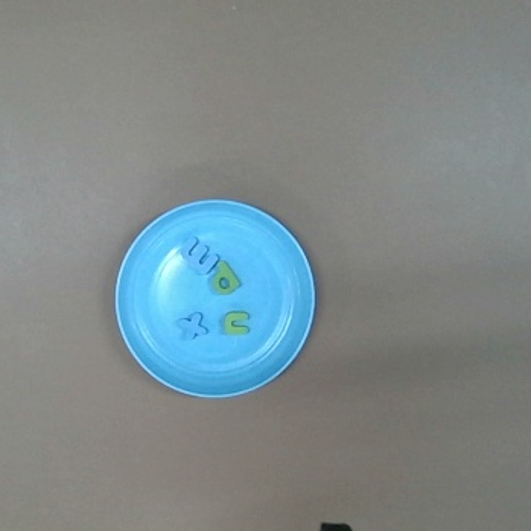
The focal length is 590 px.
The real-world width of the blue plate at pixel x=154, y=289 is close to 0.20 m.
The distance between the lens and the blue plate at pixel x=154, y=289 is 0.61 m.
